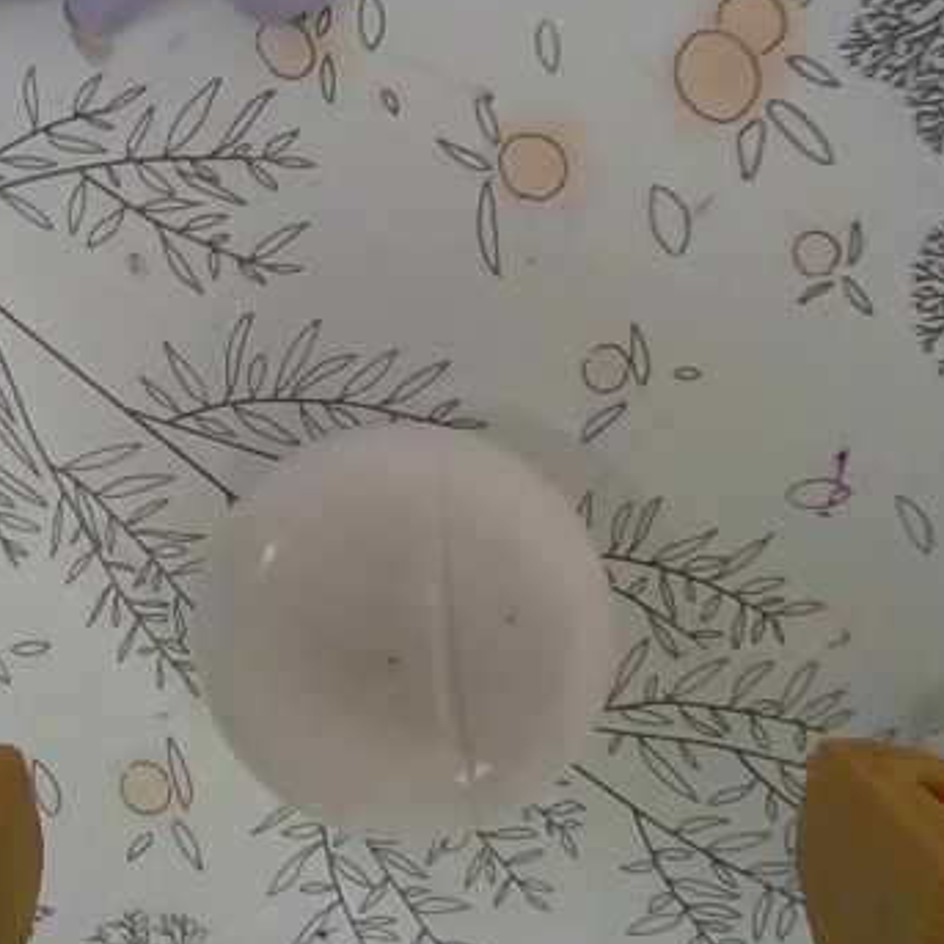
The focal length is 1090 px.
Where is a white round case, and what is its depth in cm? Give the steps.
Position in the image: (405, 634)
Edge pixels: (258, 485), (551, 778)
Apparent size = √((551 - 258)² + (778 - 485)²) = 414 px
Actual size ≈ 5.4 cm
Depth = focal length × actual size / apparent size = 1090 × 5.4 / 414 = 14.2 cm
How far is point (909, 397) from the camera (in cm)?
13.2
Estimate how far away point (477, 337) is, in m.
0.14
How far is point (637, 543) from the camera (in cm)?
13.7
